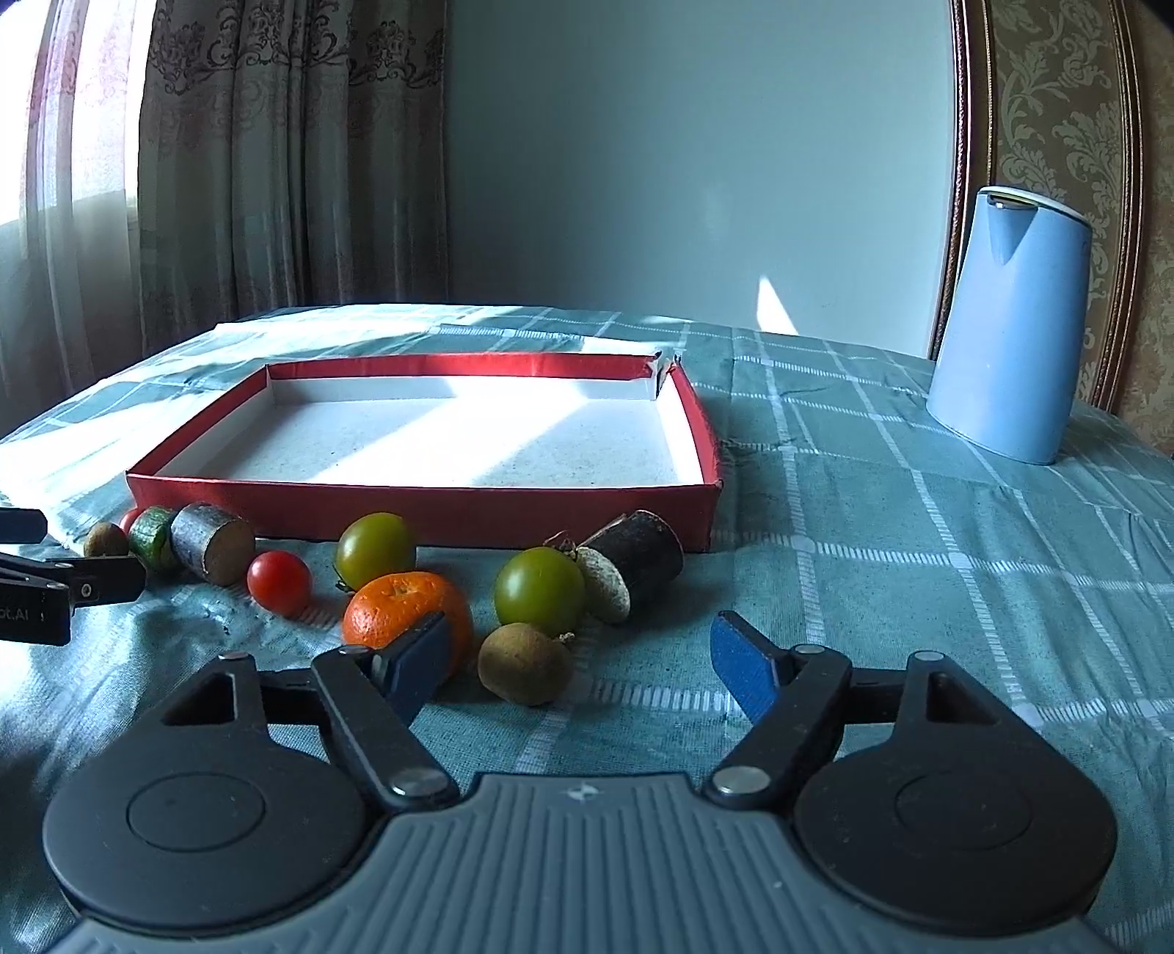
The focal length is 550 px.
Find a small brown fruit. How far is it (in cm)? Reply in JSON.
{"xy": [525, 662], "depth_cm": 16.2}
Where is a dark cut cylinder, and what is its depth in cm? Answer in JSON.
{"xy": [213, 541], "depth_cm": 19.7}
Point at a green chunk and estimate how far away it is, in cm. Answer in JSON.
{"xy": [152, 538], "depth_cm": 19.9}
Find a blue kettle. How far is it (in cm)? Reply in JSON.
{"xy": [1008, 323], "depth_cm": 34.1}
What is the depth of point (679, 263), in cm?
112.8
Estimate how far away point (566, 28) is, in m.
0.972
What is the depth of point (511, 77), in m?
1.085
